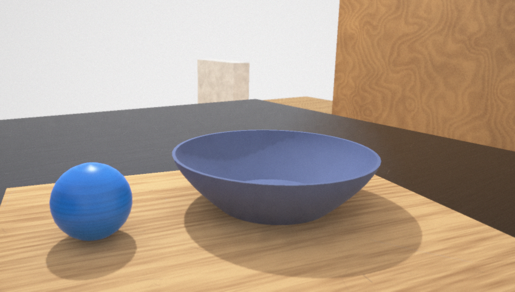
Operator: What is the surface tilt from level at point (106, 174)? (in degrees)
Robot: About 36°
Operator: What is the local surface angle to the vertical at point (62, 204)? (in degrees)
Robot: About 14°
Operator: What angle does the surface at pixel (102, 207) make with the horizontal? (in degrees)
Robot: About 79°
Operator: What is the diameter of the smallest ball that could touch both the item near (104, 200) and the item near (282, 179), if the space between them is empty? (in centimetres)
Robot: About 2.9 cm
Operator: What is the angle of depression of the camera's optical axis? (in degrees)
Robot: About 14°
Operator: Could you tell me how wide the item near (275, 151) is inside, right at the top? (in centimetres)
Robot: About 12.6 cm
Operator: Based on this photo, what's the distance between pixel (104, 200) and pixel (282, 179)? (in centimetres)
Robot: About 14.5 cm
